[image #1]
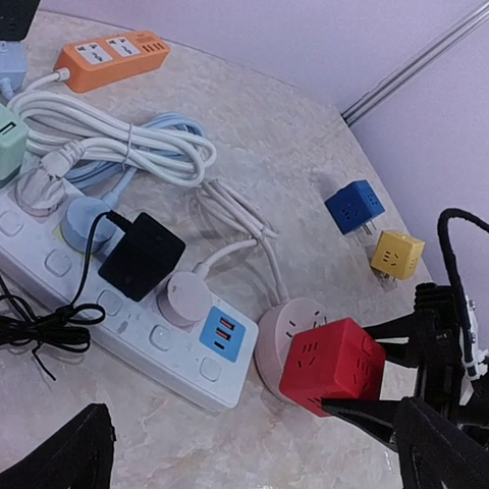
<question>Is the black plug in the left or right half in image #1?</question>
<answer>left</answer>
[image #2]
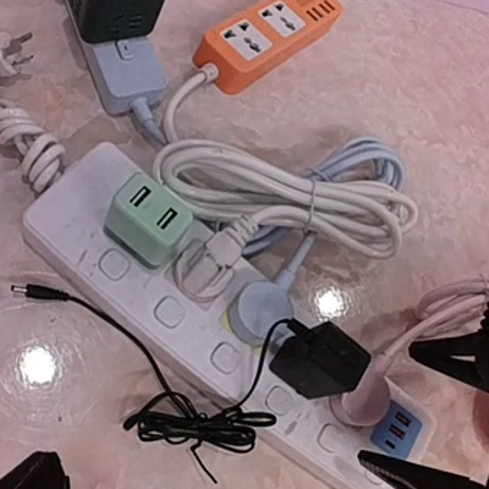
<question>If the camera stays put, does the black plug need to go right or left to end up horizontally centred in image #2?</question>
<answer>left</answer>
